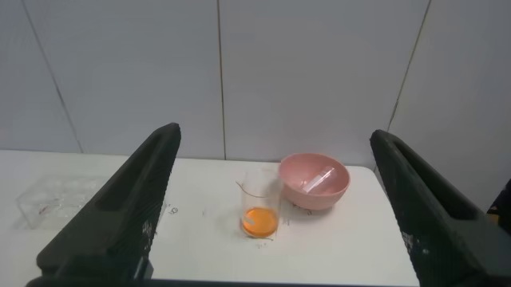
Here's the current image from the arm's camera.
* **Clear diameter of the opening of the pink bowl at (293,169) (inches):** 6
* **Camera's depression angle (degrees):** 32
